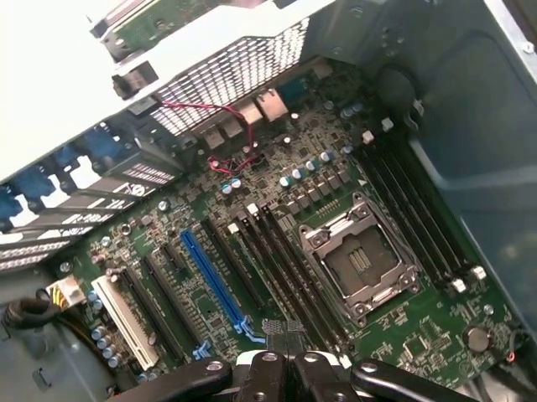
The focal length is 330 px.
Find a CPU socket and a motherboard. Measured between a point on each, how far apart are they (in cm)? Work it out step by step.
CPU socket: pixel (364, 264), depth: about 29.0 cm
Motherboard: pixel (332, 243), depth: about 28.2 cm
Gap in the image plane: about 3.5 cm
Depth gap = 29.0 - 28.2 = 0.8 cm
Straight-line distance = sqrt(gap in the image plane^2 + depth gap^2) = sqrt(3.5^2 + 0.8^2) = 3.6 cm
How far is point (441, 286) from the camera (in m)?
0.282
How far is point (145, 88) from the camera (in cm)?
14.1
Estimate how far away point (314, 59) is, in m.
0.266
